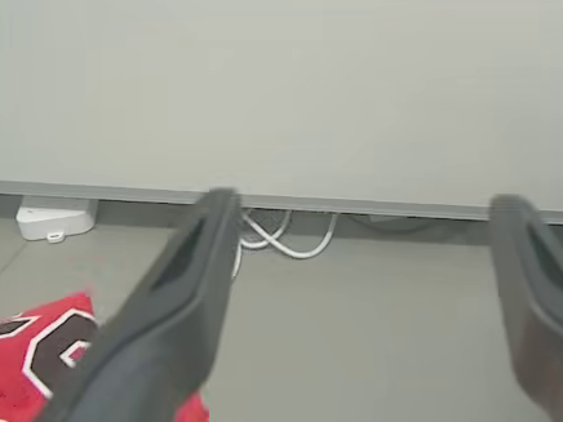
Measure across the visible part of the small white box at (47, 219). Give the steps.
True size ≈ 9.9 cm
Opposite edges: (16, 218), (94, 222)
Size in the image = √((94 - 16)² + (222 - 218)²) = 78 px
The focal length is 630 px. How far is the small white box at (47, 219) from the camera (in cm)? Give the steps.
Depth = focal length × true size / size in the image = 630 × 9.9 / 78 = 80.0 cm
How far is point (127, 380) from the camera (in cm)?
7.1
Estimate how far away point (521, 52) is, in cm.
63.5
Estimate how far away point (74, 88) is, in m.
0.71
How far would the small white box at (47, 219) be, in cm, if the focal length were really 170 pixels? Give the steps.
Depth = focal length × true size / size in the image = 170 × 9.9 / 78 = 21.6 cm
